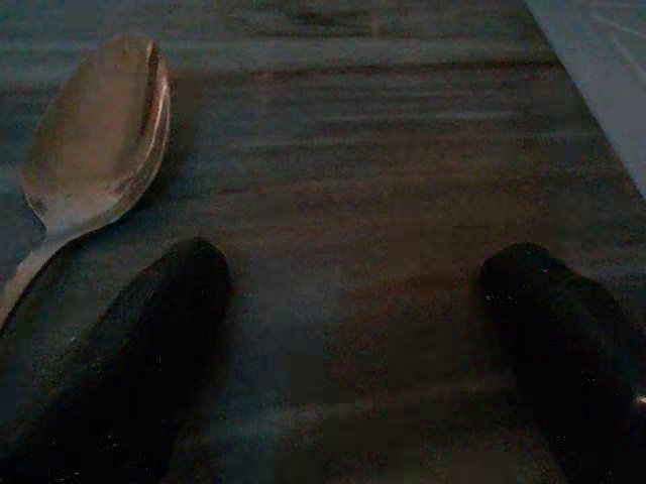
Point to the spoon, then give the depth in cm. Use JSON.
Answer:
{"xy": [96, 132], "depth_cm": 11.4}

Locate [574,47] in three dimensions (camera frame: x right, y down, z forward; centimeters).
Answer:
(10.0, -7.6, 16.2)

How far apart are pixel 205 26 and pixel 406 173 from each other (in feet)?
0.342

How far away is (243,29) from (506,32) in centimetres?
10.7

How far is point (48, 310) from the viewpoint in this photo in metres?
0.092

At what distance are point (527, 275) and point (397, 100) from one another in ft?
0.271

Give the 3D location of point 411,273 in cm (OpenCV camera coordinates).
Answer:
(2.2, 0.9, 10.2)

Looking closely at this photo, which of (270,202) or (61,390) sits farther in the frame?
(270,202)

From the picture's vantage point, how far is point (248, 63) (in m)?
0.150

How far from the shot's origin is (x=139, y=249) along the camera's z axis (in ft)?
0.334

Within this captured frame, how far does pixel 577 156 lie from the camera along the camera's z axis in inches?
5.03

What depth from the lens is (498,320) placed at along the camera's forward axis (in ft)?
0.304

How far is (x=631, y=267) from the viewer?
4.20 inches

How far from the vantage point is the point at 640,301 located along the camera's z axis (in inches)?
3.97

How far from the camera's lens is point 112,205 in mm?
105

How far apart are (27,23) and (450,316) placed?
0.619 ft

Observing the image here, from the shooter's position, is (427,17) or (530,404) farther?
(427,17)

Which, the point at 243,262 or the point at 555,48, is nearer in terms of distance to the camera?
the point at 243,262
